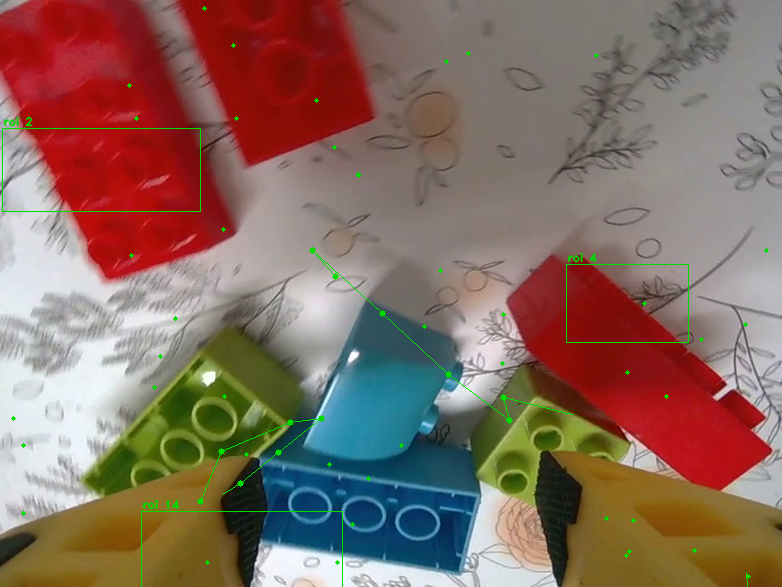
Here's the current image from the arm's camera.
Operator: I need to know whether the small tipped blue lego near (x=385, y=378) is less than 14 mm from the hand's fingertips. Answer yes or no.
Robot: no
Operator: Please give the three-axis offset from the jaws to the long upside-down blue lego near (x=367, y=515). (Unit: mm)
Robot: 9 mm to the left, 49 mm down and 31 mm forward in the gripper frame.
